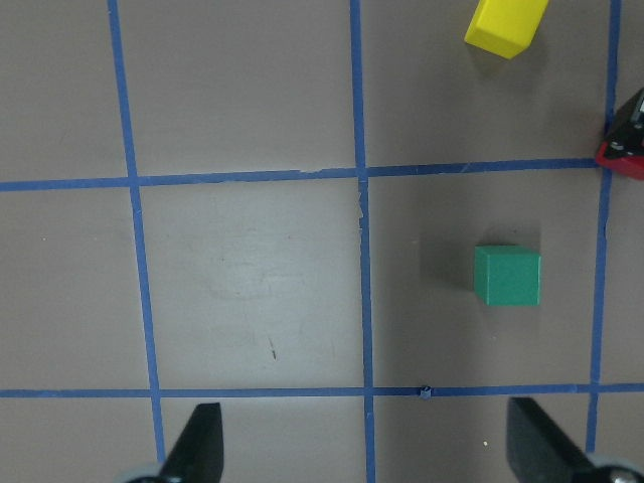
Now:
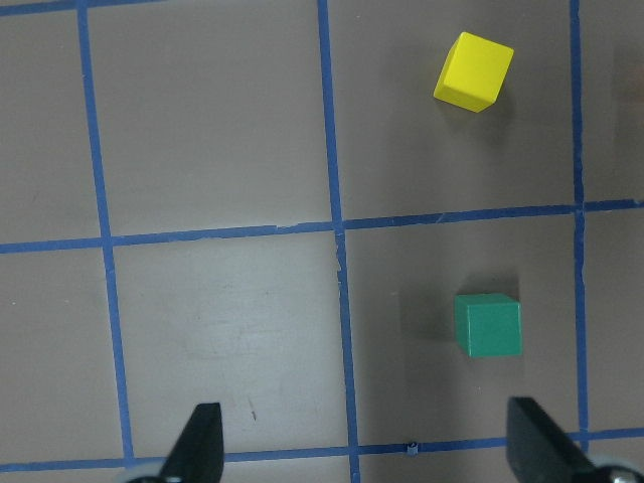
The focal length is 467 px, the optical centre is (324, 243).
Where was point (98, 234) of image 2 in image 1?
[124, 174]
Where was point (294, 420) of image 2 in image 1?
[312, 360]
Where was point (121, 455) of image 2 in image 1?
[147, 386]
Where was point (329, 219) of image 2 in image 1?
[353, 166]
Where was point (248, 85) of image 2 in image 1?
[275, 25]
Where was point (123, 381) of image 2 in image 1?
[149, 318]
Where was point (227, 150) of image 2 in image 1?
[253, 92]
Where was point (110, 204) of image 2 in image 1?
[137, 145]
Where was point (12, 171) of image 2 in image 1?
[41, 109]
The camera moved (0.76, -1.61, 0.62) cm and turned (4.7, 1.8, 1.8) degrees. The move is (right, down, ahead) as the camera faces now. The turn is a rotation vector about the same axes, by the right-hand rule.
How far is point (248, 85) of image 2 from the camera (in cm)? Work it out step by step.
Match in image 1: (275, 25)
Lens distortion: small
Corrected for the turn = (275, 25) rotated by (-4.7, -1.8, -1.8) degrees = (256, 71)
Shift in y = 71 - 85 = -14 px
Pixels from centre = 71 - 243 = -172 px
Depth = (focal length × move down - pixels from centre × move ahead) / shift = (467 × (-1.61) - (-172) × 0.62) / (-14) = (-751.87 - (-106.64)) / (-14) = -645.23 / (-14) = 46.1 cm
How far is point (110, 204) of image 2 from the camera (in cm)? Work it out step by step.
Match in image 1: (137, 145)
Lens distortion: small
Corrected for the turn = (137, 145) rotated by (-4.7, -1.8, -1.8) degrees = (120, 189)
Shift in y = 189 - 204 = -15 px
Pixels from centre = 189 - 243 = -54 px
Depth = (focal length × move down - pixels from centre × move ahead) / shift = (467 × (-1.61) - (-54) × 0.62) / (-15) = (-751.87 - (-33.48)) / (-15) = -718.39 / (-15) = 47.9 cm
